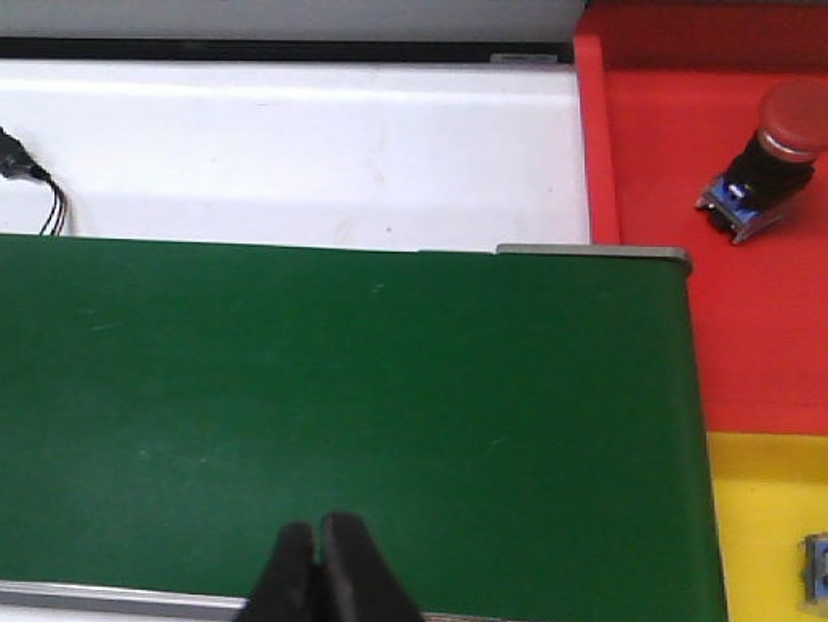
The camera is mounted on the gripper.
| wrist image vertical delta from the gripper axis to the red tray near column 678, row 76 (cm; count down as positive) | -6.8 |
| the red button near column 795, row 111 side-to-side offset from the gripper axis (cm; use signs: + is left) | -20.4 |
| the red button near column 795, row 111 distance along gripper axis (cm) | 25.3 |
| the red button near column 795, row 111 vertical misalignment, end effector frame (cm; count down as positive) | -5.5 |
